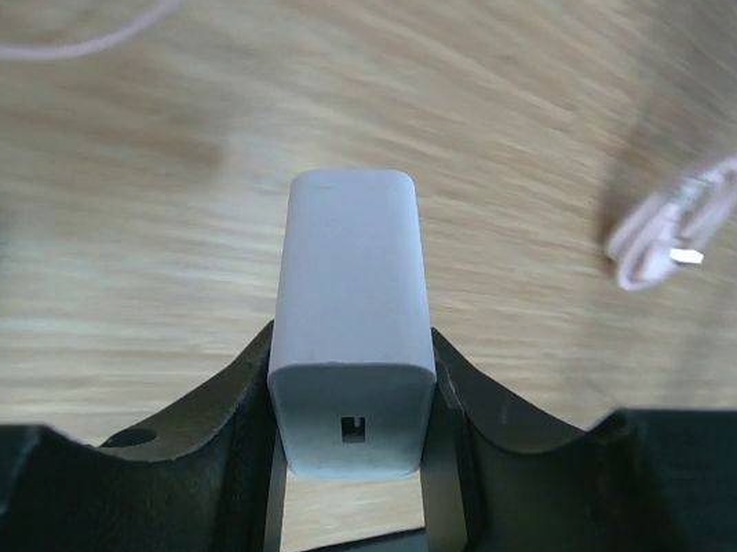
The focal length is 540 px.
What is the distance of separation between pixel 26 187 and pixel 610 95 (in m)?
0.287

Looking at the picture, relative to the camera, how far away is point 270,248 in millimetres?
227

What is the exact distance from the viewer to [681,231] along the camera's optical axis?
1.058ft

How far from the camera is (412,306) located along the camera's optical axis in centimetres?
10.5

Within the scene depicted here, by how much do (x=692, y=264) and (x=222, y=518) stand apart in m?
0.454

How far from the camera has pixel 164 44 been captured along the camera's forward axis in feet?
0.582

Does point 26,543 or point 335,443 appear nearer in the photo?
point 26,543

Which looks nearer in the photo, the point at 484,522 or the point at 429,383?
the point at 484,522

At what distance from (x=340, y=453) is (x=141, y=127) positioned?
132 mm

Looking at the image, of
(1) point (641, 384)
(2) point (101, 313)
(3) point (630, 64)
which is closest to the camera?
(2) point (101, 313)

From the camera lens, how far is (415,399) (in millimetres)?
103

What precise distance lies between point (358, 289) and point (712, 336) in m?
0.516

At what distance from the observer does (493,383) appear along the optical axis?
10.0 centimetres

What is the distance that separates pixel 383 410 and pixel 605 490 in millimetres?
67

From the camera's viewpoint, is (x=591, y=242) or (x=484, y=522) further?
(x=591, y=242)

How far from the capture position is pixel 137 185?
190 millimetres

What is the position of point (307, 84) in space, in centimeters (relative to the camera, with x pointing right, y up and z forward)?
(-2.3, 7.4, 20.8)

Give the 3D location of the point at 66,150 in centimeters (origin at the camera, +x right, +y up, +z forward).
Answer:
(-9.9, 4.1, 17.5)

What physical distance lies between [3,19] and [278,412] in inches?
5.57

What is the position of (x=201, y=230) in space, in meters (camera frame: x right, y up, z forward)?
(-0.065, 0.018, 0.209)

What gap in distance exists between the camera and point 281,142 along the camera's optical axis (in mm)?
212

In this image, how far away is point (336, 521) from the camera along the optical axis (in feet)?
1.053

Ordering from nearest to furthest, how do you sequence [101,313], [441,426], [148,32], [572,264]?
[441,426] < [148,32] < [101,313] < [572,264]
